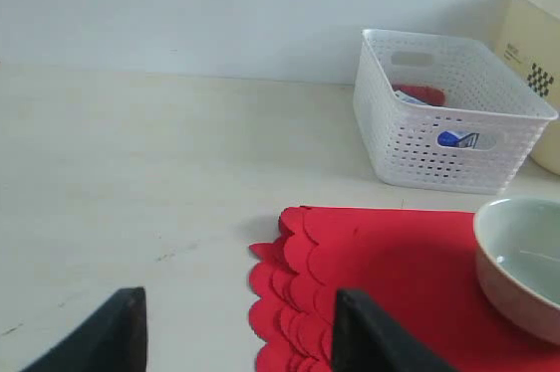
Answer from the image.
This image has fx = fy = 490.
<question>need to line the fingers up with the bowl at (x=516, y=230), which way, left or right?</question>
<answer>right</answer>
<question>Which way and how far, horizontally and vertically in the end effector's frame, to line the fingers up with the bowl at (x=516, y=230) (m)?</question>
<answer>right by 0.212m, then down by 0.089m</answer>
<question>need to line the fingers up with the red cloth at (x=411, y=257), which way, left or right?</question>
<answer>right</answer>
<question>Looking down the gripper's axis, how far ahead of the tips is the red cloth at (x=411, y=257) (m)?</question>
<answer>approximately 0.248m</answer>
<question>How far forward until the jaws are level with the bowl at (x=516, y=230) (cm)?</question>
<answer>approximately 24.7cm</answer>
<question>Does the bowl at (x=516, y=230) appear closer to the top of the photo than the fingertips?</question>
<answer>yes</answer>
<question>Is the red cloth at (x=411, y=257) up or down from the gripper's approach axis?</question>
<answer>down</answer>
